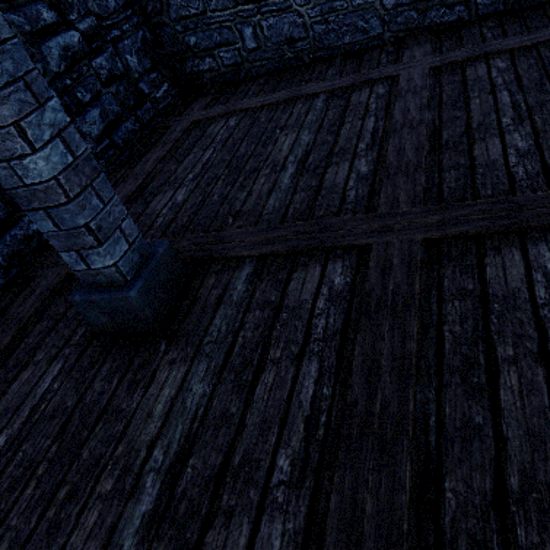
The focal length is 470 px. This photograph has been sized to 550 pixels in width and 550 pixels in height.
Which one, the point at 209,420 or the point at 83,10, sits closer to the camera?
the point at 209,420

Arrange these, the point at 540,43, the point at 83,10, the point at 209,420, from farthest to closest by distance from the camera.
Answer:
the point at 83,10 > the point at 540,43 > the point at 209,420

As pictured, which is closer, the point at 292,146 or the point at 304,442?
the point at 304,442

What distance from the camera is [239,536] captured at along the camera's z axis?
76.0 inches

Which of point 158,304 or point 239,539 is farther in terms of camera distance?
point 158,304

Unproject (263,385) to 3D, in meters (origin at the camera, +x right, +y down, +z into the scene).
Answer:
(-0.06, 0.59, 2.48)

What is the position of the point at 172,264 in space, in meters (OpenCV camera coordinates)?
(-0.70, -0.07, 3.24)

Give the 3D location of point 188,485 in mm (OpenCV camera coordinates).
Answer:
(-400, 982, 2187)

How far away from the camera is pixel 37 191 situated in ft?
8.36

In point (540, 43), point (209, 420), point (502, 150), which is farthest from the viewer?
point (540, 43)

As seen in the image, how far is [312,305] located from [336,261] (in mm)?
394

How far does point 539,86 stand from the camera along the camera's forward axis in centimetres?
396

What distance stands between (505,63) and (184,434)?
14.8ft

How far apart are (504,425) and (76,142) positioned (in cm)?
256

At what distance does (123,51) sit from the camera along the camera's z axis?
6.06m

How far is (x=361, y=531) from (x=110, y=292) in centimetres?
199

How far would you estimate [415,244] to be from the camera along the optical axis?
2.89 meters

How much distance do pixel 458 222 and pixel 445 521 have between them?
181 centimetres

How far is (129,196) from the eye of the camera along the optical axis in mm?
4945

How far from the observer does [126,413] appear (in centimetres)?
266

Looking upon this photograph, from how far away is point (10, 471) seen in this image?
2617mm

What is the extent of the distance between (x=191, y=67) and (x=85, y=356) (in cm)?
544

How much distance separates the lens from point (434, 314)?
2.47 meters
